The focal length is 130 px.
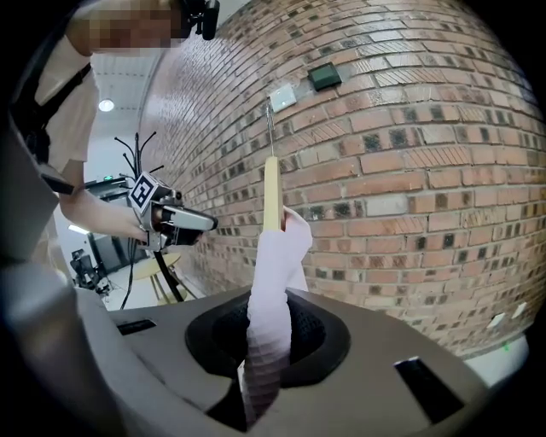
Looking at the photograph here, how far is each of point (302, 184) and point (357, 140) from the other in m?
0.221

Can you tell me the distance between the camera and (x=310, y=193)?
42.4 centimetres

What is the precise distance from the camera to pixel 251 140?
497mm

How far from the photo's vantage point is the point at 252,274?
737 mm

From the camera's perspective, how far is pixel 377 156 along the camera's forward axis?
0.284 meters

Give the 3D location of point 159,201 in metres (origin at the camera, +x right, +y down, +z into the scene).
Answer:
(-0.234, -0.034, 0.209)

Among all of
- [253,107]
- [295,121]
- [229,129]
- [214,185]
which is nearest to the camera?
[295,121]

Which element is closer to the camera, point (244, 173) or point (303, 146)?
point (303, 146)

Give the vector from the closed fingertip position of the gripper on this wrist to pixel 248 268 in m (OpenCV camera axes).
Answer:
(-0.149, 0.249, 0.636)

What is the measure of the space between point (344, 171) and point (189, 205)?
1.139m

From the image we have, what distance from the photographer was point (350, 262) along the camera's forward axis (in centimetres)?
40.3

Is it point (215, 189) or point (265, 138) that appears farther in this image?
point (215, 189)

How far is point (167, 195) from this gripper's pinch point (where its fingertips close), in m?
0.285

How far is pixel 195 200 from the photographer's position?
90.3cm

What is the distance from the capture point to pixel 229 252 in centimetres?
81.0

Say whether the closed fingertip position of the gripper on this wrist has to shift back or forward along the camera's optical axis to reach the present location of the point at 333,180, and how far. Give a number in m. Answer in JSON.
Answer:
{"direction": "forward", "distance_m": 0.266}

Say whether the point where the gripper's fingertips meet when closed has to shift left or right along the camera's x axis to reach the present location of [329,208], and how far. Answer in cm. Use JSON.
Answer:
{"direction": "right", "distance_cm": 18.8}

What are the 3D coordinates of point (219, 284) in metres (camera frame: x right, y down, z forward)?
(-0.521, 0.630, 1.094)

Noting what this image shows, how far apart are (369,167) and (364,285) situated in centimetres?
40.5

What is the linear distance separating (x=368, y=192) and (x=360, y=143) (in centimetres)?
14.3

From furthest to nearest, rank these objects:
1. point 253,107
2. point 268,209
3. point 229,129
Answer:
point 229,129
point 253,107
point 268,209

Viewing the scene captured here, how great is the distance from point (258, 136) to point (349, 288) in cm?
70.6

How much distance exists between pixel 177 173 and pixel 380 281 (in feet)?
5.262

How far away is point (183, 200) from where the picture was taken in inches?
41.25

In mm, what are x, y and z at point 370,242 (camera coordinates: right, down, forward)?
(306, 78, 351)

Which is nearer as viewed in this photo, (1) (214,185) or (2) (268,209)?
(2) (268,209)

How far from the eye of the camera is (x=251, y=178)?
1.799ft
